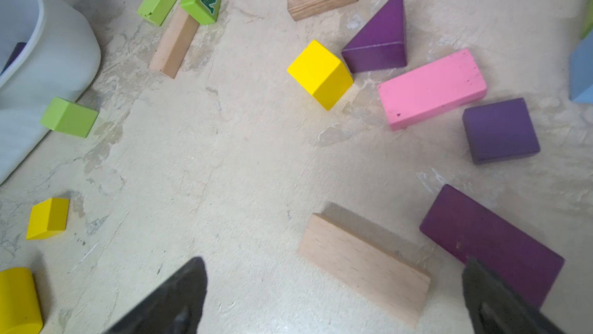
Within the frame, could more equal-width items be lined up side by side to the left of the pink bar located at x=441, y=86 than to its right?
yes
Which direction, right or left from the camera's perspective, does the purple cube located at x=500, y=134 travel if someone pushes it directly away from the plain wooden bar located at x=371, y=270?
right
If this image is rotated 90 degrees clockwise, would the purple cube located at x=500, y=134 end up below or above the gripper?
below
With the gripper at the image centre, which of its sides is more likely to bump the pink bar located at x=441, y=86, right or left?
right
